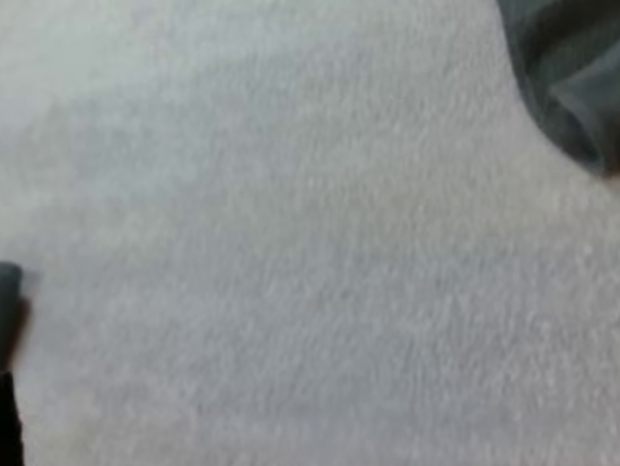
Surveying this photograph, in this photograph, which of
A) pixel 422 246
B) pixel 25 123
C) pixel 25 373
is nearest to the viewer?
pixel 422 246

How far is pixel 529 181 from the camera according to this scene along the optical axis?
506 mm

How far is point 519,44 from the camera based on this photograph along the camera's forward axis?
0.552 meters

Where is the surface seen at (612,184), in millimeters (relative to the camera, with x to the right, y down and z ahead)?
(145, -23, 477)

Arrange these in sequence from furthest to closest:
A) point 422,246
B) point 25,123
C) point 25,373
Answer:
point 25,123 → point 25,373 → point 422,246

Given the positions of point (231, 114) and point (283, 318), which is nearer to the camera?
point (283, 318)

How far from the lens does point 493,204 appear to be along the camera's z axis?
0.510 m

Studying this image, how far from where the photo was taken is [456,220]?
20.40 inches

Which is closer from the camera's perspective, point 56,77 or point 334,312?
point 334,312

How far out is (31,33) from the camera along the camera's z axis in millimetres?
908

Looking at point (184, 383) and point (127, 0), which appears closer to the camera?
point (184, 383)

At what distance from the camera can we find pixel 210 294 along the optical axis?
59.3 centimetres

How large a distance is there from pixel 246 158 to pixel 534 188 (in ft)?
0.691

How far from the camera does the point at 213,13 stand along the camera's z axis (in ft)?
2.480

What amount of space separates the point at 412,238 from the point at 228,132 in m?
0.190

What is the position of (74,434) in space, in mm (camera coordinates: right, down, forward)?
(-140, 119, 596)

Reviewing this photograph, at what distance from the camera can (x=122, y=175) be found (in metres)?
0.709

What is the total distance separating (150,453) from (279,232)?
0.145 meters

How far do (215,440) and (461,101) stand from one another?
231 millimetres

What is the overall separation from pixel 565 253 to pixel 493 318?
46 mm

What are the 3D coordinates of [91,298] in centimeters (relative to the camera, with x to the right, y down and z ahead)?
(-14.3, 4.3, 65.4)

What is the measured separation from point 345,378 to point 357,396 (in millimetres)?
13

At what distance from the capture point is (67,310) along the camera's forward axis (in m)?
0.662
